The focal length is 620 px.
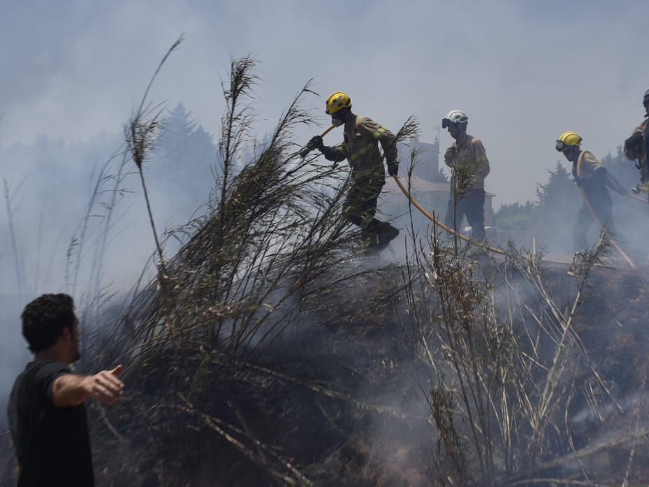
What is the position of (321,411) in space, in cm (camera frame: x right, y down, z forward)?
(-1, 154, 581)

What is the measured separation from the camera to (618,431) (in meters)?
5.46

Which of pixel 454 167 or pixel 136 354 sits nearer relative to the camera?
pixel 454 167

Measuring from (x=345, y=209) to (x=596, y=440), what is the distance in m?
3.06

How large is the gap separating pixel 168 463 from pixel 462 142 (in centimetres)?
532

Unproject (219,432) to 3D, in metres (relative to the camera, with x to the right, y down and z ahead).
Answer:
(-0.83, 1.52, 5.24)

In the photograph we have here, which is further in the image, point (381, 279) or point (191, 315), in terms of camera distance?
point (381, 279)

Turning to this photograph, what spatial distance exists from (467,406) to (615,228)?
8.06 meters

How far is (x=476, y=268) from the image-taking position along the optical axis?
686cm

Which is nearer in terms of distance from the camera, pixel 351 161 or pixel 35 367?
pixel 35 367

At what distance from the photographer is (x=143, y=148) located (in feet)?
17.1

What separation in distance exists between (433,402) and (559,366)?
78.6 inches

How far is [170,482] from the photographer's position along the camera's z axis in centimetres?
512

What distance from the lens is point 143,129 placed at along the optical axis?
5.26 metres

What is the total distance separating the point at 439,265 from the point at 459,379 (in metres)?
0.84

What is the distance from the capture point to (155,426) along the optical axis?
5.31 metres

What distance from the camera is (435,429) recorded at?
5344 mm

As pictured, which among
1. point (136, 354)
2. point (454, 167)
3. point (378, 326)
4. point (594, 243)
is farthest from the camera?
point (594, 243)

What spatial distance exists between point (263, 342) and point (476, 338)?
7.01ft

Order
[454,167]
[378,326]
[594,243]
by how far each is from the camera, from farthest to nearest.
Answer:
[594,243], [378,326], [454,167]

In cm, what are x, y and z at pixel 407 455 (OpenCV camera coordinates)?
(74, 184, 544)

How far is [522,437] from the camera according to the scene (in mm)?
5133

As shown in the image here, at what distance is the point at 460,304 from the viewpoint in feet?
14.4
